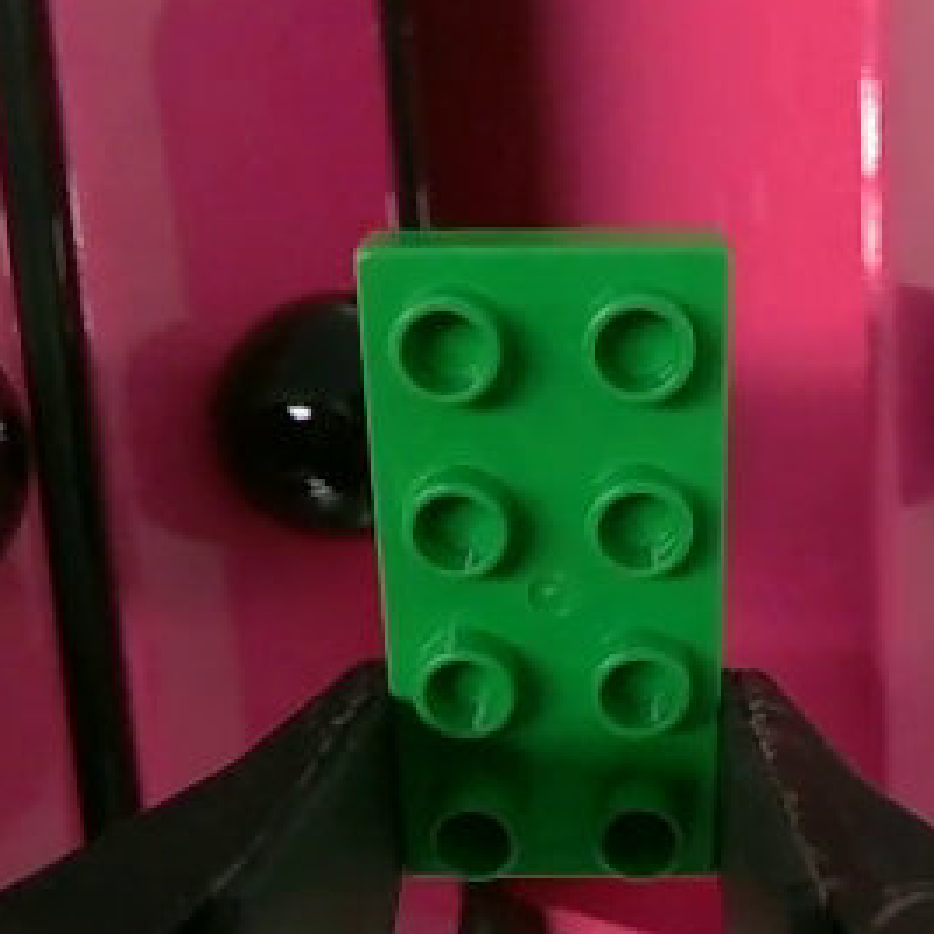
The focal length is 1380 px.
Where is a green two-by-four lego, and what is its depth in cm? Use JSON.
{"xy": [543, 547], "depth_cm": 12.4}
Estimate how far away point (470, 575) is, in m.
0.122
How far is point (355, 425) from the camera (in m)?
0.159
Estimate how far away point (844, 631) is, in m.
0.220
